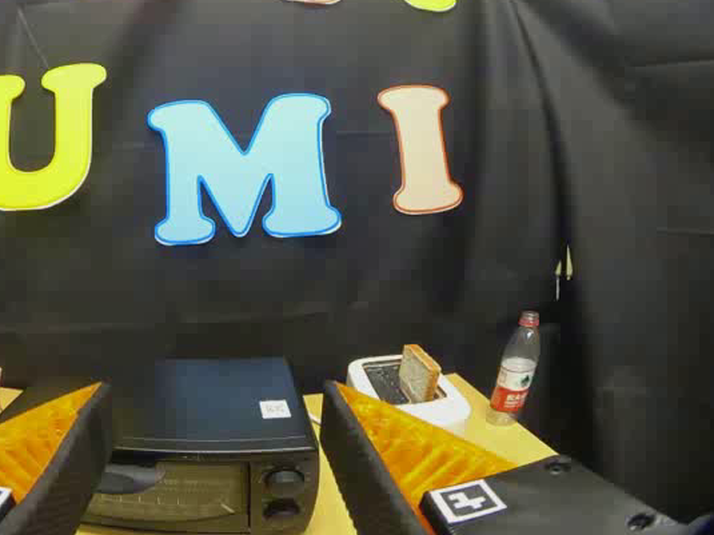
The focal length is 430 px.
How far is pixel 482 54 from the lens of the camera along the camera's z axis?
88.8cm

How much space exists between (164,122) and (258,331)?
487mm

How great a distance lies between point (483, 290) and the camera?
97.4cm

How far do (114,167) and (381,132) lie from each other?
53.4 centimetres

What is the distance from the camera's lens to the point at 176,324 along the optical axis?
0.738 m

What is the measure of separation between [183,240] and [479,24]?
36.07 inches

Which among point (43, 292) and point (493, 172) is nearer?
point (43, 292)

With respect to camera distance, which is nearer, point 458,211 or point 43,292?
point 43,292

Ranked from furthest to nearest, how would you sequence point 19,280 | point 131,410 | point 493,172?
point 493,172
point 19,280
point 131,410

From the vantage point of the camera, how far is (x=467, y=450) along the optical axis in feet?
0.343

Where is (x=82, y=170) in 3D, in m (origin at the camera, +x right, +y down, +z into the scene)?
(-0.478, -0.192, 0.626)

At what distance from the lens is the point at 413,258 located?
0.909 meters

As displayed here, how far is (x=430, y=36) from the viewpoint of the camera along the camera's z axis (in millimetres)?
872

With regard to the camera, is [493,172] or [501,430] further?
[493,172]

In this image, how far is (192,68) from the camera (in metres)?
0.686

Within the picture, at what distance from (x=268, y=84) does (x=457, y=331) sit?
2.429 ft

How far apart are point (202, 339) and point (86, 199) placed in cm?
36.9

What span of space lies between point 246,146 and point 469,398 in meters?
0.738

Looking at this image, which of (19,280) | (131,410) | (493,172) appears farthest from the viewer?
(493,172)

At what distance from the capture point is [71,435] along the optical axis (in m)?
0.090

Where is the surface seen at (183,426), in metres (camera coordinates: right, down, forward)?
(-0.158, 0.188, 0.378)

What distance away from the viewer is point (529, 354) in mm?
659

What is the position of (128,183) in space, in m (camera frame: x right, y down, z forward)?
(-0.400, -0.167, 0.669)
